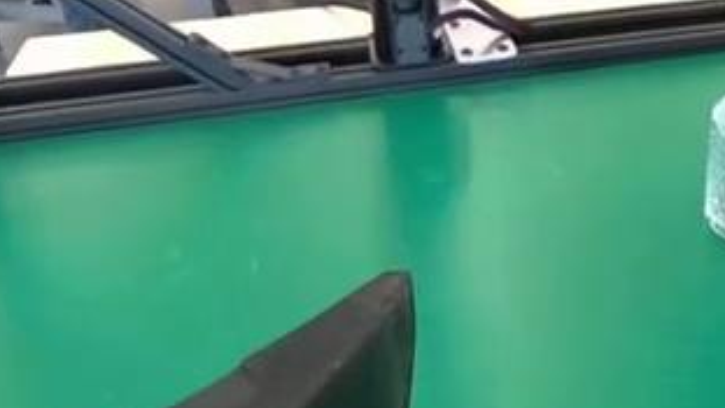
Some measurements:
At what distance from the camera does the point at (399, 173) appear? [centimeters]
Roughly 53.1 centimeters
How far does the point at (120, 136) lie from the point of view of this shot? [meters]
Roughly 0.617 meters
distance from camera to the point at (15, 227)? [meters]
Roughly 0.541 meters
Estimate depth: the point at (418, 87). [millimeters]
Roughly 617 millimeters
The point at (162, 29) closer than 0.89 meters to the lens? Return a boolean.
True
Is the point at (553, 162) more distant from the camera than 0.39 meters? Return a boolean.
True
